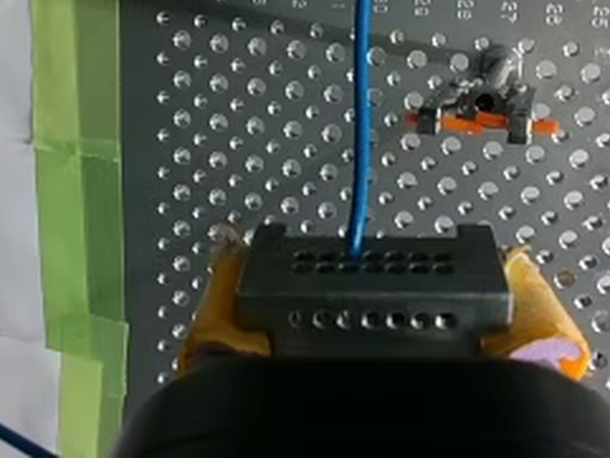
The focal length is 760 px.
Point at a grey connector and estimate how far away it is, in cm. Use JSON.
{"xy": [373, 277], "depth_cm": 12.8}
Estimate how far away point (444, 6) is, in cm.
35.5
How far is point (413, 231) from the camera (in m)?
0.383
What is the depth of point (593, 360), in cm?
38.1
